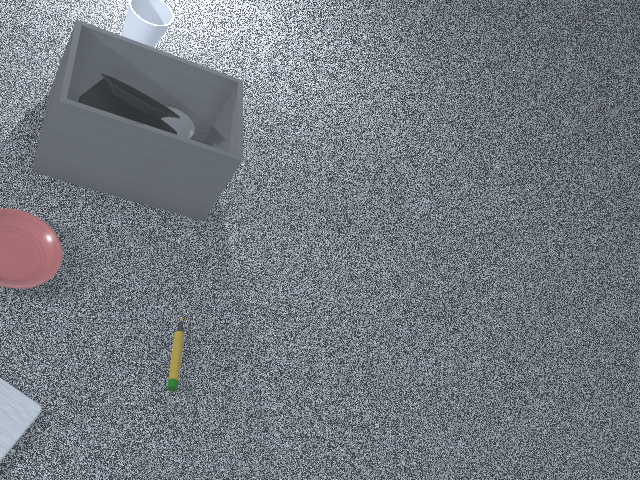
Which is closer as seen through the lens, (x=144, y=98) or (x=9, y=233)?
(x=9, y=233)

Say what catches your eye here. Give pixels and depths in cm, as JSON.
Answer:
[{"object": "marker", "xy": [176, 358], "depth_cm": 128.5}]

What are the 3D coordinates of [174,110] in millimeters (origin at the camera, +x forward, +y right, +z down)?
(1514, -261, -232)

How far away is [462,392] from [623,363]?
500 mm

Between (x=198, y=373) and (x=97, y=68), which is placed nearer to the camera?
(x=198, y=373)

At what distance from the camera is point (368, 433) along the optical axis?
140.0cm

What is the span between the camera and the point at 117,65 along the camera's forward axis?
145.8cm

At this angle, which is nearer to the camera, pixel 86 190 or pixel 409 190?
pixel 86 190

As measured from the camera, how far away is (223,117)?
152.6 centimetres

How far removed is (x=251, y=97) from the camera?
1772 mm

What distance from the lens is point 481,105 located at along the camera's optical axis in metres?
2.221

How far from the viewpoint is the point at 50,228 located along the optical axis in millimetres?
1300

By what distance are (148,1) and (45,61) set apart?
244 mm

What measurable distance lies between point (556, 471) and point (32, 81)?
3.887ft

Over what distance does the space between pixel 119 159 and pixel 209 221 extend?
212 millimetres

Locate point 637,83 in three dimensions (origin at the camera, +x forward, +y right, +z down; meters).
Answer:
(2.811, 1.057, -0.521)

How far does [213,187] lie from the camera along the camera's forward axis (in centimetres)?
143.2

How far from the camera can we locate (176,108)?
1.541 m
